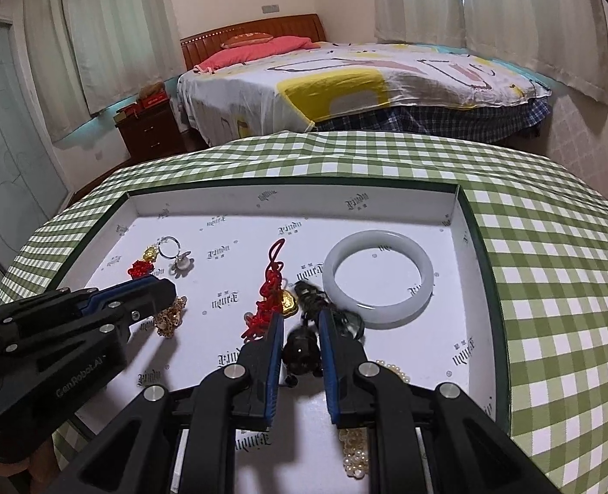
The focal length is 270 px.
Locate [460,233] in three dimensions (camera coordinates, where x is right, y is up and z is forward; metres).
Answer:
(0.106, 0.010, 0.156)

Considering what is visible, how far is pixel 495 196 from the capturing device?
0.20 metres

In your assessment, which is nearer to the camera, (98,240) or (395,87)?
(98,240)

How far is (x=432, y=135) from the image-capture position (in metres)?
0.55

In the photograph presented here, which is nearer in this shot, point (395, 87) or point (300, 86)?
point (300, 86)

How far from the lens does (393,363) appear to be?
12.1 centimetres

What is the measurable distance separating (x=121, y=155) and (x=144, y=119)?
577 mm

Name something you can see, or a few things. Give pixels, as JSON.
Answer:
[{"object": "dark bead bracelet", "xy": [304, 350]}, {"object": "jade bangle", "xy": [380, 279]}]

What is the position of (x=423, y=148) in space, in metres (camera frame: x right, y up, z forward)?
(0.166, 0.139, 0.327)

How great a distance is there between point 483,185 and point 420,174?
0.216 ft

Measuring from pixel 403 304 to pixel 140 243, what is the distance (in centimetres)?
23.9

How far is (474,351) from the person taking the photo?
10.7cm

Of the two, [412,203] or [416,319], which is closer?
[416,319]

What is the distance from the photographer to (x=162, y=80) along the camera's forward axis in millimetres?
1653

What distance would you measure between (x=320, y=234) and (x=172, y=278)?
0.393ft

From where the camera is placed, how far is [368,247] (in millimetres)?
179

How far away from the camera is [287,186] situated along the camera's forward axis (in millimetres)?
203

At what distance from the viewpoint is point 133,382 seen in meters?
0.13
